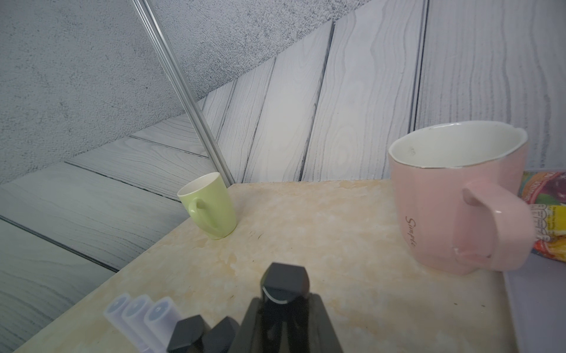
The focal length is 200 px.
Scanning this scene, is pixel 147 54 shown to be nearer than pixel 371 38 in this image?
No

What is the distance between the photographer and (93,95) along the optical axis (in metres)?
0.42

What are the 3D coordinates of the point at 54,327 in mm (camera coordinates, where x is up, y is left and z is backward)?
(-208, 363, -318)

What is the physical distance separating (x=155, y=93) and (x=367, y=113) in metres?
0.51

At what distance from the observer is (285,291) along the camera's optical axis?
0.08 m

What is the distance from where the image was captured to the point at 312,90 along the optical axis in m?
0.37

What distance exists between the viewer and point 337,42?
315 mm

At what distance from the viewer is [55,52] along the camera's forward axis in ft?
1.23

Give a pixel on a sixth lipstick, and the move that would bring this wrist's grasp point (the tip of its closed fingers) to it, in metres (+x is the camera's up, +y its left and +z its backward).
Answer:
[284, 283], offset (0.013, -0.001, 0.011)

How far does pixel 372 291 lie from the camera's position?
0.19 m

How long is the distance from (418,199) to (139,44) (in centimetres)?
64.5

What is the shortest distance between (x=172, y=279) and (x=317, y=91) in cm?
38.4

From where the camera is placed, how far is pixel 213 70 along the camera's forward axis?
18.76 inches

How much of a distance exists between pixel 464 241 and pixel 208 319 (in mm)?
255

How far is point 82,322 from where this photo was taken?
0.30 meters

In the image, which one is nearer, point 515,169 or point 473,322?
point 515,169

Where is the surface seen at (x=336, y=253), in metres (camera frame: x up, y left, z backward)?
(-0.073, -0.068, -0.238)
